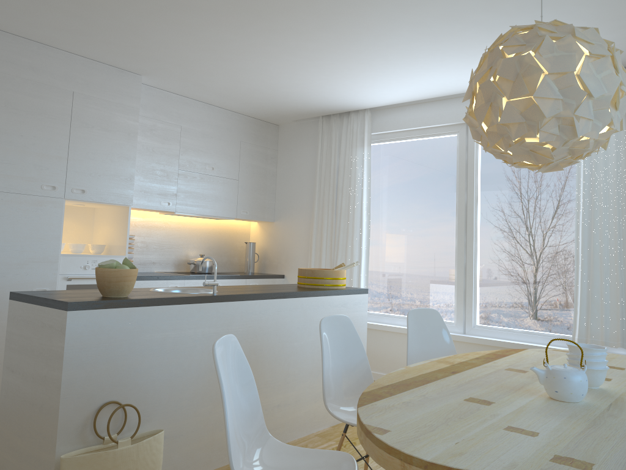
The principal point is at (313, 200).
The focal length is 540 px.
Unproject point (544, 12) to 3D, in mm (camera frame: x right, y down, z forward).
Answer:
(1392, -1132, 3255)

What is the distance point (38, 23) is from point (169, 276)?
234 cm

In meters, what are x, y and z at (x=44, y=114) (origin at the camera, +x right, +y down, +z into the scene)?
(-2.03, -0.66, 4.10)

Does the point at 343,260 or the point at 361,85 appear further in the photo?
the point at 343,260

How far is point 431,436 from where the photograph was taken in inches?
57.6

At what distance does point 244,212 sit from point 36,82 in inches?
100

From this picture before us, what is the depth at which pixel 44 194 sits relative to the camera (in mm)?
4085

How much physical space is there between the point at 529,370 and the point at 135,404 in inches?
72.7

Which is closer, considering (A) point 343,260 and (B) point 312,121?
(A) point 343,260

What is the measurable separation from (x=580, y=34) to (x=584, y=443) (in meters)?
1.44

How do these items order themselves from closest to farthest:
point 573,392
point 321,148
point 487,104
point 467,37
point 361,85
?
point 573,392 < point 487,104 < point 467,37 < point 361,85 < point 321,148

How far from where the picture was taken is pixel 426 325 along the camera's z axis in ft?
10.8

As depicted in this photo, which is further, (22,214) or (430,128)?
(430,128)

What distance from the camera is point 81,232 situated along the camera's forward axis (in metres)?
4.90

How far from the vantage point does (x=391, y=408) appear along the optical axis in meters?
1.72

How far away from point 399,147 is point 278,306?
2.63 m

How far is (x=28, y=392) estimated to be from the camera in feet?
8.26

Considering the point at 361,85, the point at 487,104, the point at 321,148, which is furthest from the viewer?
the point at 321,148

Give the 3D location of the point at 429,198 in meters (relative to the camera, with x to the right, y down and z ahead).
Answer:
(1.12, -0.02, 5.21)

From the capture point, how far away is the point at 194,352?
2.90 m

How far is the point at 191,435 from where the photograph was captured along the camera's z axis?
2.87m

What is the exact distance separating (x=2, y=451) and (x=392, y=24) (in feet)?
10.6

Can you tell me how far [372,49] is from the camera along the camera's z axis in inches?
156
